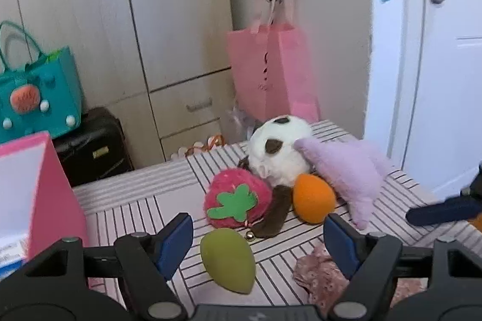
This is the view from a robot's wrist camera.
> If a spotlight crossed the photo starting at the left edge, would it light the teal bag @ (38,97) before or after lighting the centre?
before
> Does the part of the black case @ (92,152) fall inside the right half of the frame?
no
> Suppose the robot wants the teal bag @ (38,97) dead centre in its view. Should it rotate the camera right or left?
left
